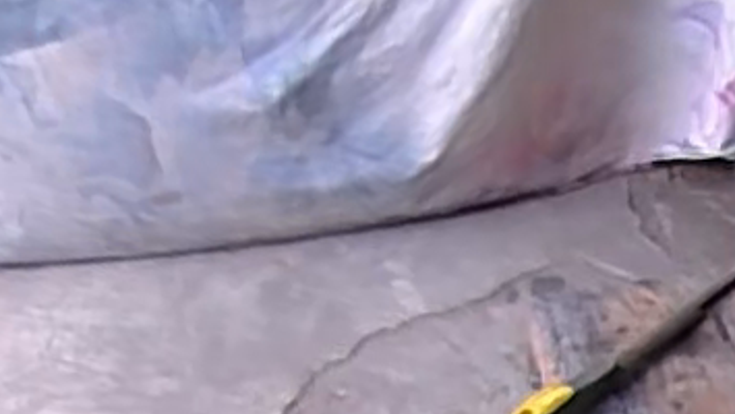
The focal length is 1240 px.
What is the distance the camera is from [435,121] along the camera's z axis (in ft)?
6.244

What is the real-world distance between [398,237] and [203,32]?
47.8cm

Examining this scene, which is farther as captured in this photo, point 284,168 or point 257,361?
point 284,168

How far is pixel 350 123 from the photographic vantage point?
6.414 feet

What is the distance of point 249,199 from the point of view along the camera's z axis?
2.003 meters

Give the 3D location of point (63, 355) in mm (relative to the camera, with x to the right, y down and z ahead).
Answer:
(-446, 217, 1808)

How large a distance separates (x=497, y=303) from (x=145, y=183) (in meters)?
0.589

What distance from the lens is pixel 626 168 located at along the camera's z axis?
204.3cm

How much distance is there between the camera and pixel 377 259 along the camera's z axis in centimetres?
195.0

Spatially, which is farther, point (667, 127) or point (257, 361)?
point (667, 127)

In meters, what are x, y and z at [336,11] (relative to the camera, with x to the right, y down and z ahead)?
(-0.047, -0.292, 1.872)

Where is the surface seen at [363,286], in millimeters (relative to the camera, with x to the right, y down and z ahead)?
(-7, 121, 1877)

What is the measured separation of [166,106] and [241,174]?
0.506 ft

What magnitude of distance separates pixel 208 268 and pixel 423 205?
35.8 centimetres

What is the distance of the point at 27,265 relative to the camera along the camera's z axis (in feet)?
6.812

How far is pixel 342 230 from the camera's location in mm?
2019

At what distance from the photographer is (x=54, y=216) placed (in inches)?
76.90

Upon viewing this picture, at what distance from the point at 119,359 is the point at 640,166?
34.87 inches

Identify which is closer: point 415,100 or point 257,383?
point 257,383

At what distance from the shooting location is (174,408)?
1601 millimetres

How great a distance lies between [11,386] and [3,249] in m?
0.363
